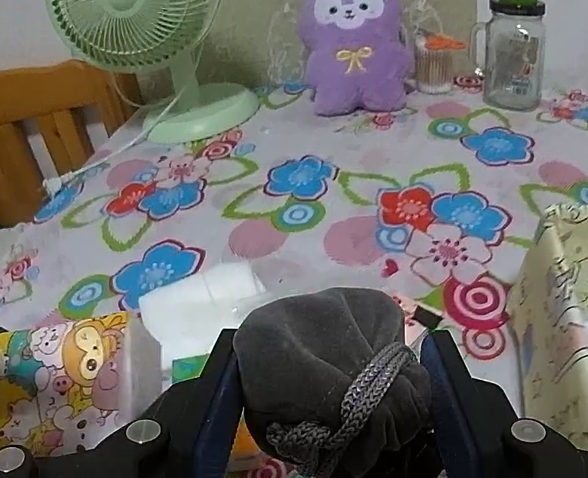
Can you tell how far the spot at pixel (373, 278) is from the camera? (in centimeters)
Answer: Estimated at 34.7 centimeters.
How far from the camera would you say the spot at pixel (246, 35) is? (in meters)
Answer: It's roughly 0.682 meters from the lens.
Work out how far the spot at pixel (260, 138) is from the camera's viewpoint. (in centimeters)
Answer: Maybe 56.6 centimeters.
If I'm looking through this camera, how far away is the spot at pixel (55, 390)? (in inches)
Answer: 5.0 inches or so.
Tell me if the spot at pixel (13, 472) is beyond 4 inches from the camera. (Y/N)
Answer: N
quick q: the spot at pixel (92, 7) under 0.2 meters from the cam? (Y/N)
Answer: N
